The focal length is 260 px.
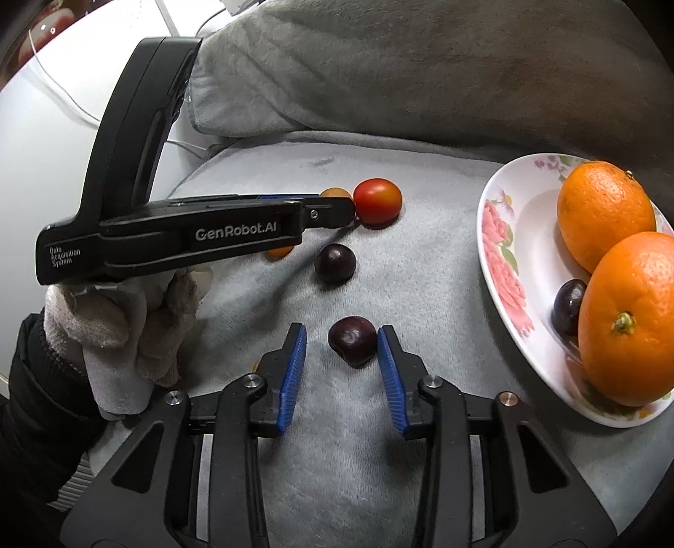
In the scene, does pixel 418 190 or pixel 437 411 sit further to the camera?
pixel 418 190

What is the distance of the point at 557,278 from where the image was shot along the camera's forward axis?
0.107m

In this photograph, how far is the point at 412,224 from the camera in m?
0.166

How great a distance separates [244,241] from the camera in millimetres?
90

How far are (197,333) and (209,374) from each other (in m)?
0.036

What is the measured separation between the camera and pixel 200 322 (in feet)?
0.551

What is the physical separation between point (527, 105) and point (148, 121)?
0.226 m

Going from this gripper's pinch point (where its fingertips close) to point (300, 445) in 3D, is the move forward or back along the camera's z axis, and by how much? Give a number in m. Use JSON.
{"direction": "back", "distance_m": 0.028}

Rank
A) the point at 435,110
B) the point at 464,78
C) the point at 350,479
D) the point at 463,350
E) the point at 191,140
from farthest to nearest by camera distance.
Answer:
the point at 191,140, the point at 435,110, the point at 464,78, the point at 463,350, the point at 350,479

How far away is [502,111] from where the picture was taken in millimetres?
141

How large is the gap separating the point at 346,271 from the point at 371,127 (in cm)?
17.6

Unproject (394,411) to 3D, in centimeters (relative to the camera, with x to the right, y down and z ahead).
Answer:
(1.9, 5.0, 7.8)

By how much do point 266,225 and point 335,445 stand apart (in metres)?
0.101

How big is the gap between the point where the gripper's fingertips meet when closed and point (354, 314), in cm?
1.6

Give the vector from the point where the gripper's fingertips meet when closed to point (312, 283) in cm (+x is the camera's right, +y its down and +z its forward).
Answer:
(-1.7, -2.5, 3.1)

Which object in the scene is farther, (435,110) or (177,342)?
(435,110)

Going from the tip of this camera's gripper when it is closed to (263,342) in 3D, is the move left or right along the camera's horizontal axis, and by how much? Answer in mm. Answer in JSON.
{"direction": "left", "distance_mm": 46}

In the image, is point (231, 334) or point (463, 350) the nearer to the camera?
point (463, 350)

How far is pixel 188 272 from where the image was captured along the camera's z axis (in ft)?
0.405

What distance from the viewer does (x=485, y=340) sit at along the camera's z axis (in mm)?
108

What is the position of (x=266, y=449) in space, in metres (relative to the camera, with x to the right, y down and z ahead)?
(-0.037, 0.092, 0.103)

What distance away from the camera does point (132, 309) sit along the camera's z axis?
0.272 ft

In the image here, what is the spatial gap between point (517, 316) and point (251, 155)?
34.6 centimetres

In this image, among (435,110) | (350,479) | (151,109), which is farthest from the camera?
(435,110)

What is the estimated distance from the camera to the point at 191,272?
0.127m

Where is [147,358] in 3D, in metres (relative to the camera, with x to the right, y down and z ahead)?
(-0.102, 0.049, 0.104)

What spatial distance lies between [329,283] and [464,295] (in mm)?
78
